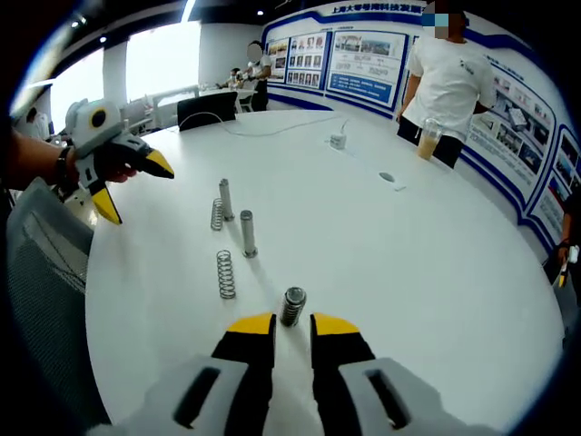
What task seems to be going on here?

Handling or assembling springs and metal pins

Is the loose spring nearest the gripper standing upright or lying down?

It is lying down on the table.

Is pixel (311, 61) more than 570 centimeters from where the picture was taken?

No

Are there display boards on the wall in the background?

Yes, there are.

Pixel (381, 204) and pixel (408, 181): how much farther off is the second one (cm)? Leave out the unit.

9.7

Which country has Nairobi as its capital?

Kenya

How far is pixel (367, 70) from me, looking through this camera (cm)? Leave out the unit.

171.9

